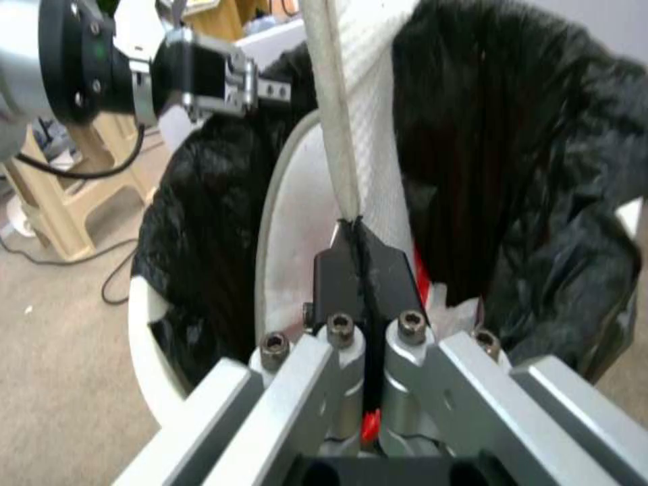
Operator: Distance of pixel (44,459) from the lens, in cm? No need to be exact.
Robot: The camera is 66 cm from pixel (44,459).
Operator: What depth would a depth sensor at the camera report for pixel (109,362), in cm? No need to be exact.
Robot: I'd say 81 cm.
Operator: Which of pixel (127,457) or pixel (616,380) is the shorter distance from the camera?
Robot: Pretty sure it's pixel (616,380).
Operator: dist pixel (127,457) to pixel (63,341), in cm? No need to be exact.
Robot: My estimate is 47 cm.
